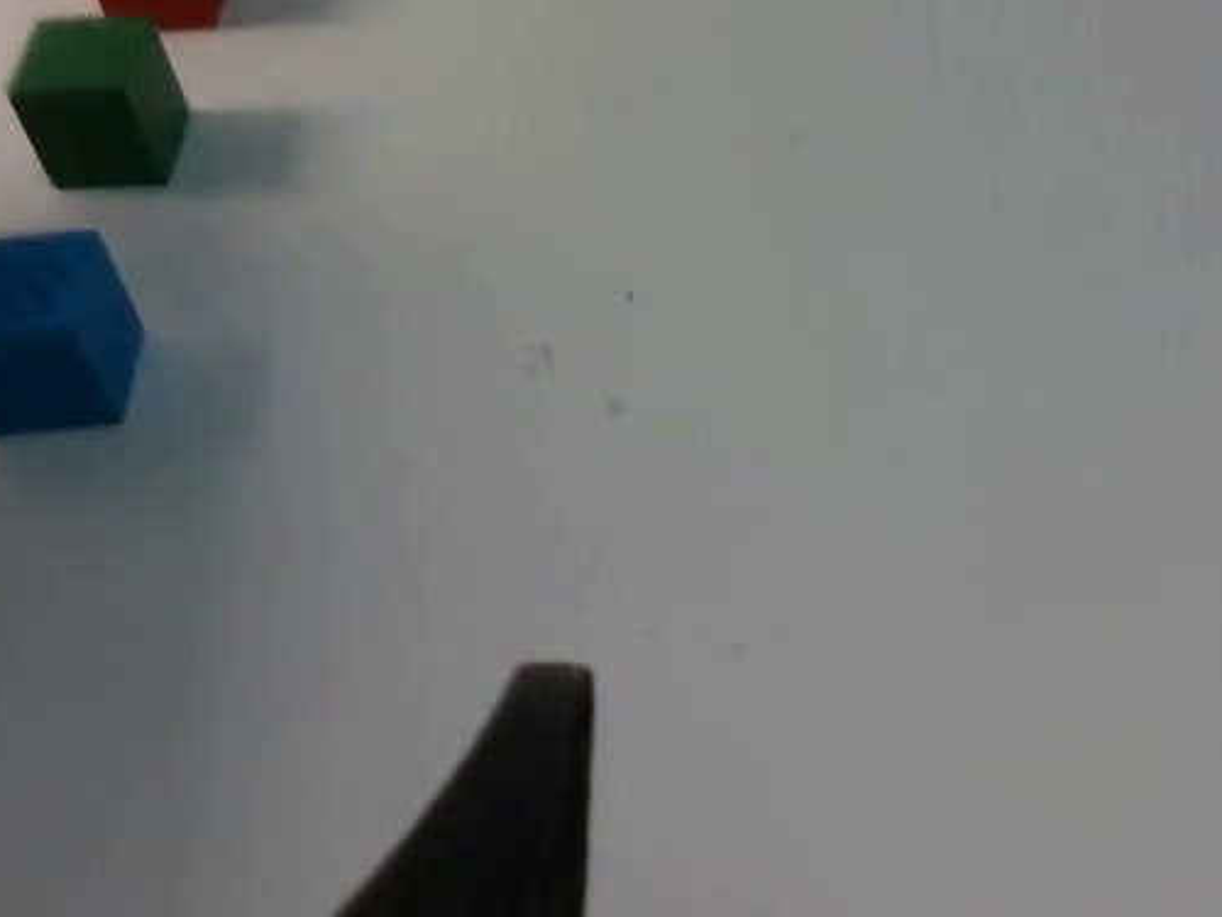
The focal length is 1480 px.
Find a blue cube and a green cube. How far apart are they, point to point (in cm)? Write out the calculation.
Blue cube: pixel (40, 331), depth ~ 51.2 cm
Green cube: pixel (98, 99), depth ~ 60.5 cm
Gap in the image plane ~ 9.7 cm
Depth gap = 60.5 - 51.2 = 9.3 cm
Straight-line distance = sqrt(gap in the image plane**2 + depth gap**2) = sqrt(9.7**2 + 9.3**2) = 13.4 cm
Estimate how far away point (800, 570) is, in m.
0.483
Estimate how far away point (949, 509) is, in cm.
49.5
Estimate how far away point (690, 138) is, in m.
0.636
